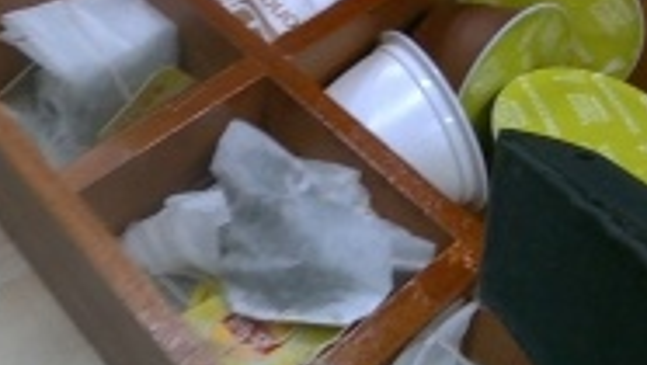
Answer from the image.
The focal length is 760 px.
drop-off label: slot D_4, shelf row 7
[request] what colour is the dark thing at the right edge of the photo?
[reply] it's black, maybe with a slight green tint.
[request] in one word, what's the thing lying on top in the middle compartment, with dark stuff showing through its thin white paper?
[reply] teabag
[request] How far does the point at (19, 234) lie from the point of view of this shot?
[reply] 18 centimetres.
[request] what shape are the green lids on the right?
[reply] round, like flat discs
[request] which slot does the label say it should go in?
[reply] slot D_4
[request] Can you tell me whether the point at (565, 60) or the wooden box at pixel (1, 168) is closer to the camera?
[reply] the wooden box at pixel (1, 168)
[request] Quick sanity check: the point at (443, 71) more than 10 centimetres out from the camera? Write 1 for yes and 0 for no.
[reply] 1
